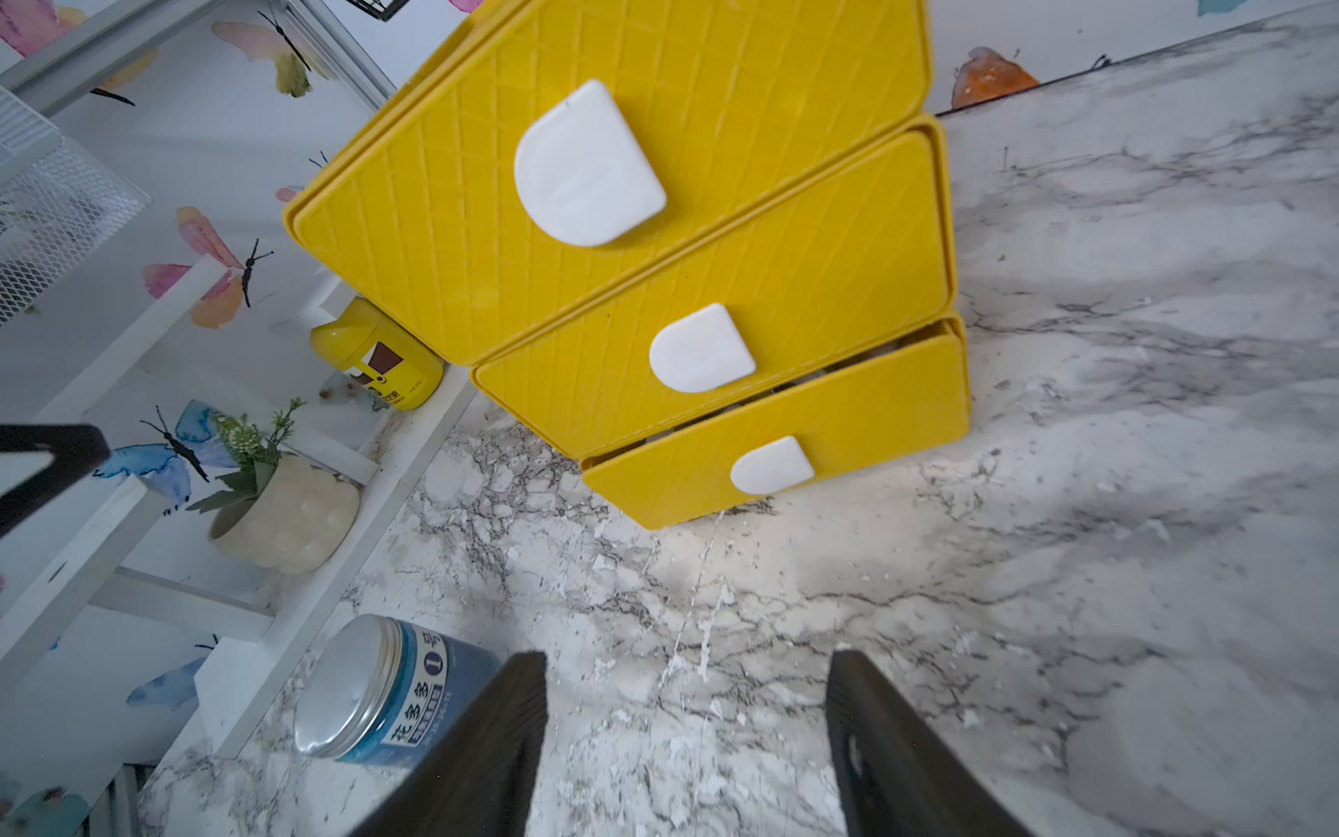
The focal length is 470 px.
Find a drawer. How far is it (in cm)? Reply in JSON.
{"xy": [890, 405], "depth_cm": 20.3}
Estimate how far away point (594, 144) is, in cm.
12.4
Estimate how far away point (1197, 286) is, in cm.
21.3
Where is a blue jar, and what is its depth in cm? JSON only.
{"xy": [397, 678], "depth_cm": 23.9}
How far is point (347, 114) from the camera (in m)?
0.603
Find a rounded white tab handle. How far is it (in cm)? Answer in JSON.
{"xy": [774, 466], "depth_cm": 22.4}
